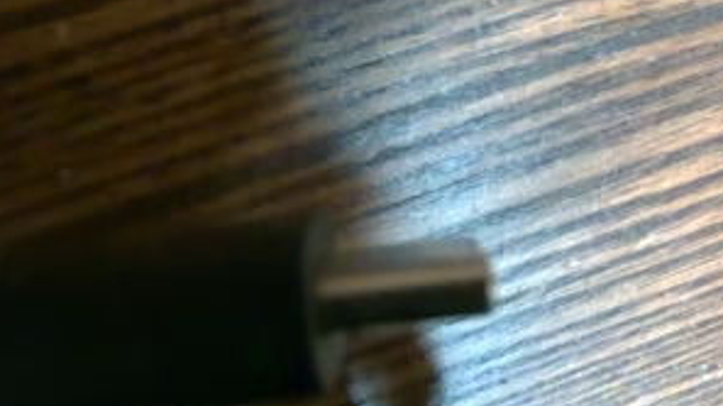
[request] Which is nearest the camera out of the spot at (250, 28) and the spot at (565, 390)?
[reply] the spot at (250, 28)
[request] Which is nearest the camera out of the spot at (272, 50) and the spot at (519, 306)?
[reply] the spot at (272, 50)
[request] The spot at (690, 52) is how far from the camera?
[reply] about 0.077 meters
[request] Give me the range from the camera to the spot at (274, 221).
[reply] about 0.076 meters
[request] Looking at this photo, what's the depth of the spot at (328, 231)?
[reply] about 0.078 meters
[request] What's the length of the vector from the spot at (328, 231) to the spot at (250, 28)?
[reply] about 0.022 meters
